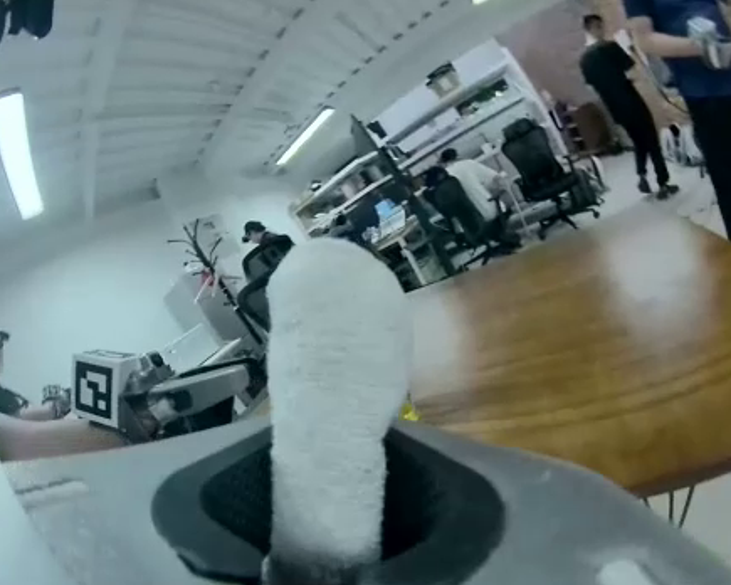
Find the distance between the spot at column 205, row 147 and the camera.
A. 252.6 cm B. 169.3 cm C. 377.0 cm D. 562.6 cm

A.

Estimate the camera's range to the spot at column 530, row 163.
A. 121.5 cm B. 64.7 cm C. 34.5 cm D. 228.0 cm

D.

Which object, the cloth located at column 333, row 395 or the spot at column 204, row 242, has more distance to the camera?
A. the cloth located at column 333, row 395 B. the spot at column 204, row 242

B.

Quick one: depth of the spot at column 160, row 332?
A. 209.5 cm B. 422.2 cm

A.

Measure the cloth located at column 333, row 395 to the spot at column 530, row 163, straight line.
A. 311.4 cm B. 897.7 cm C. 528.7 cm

A.

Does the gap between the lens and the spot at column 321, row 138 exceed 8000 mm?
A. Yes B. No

B.

